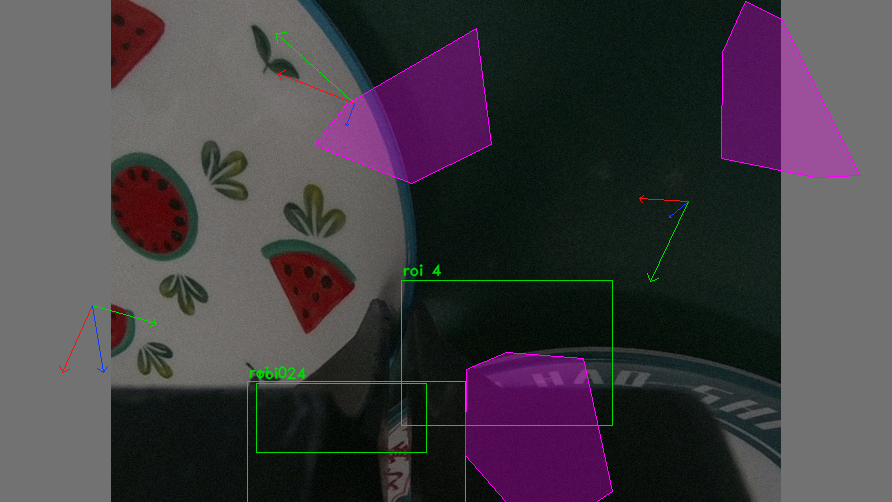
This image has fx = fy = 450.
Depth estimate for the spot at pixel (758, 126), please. Somewhere near 127 millimetres.
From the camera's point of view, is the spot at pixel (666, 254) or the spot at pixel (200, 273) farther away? I think the spot at pixel (200, 273).
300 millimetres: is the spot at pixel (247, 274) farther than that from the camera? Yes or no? no
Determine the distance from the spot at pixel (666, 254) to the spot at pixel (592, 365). 41 millimetres
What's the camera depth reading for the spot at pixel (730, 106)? The camera is 127 millimetres from the spot at pixel (730, 106).
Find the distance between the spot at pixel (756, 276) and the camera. Approximately 141 millimetres.
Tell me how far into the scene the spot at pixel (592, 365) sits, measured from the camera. Maybe 145 millimetres.
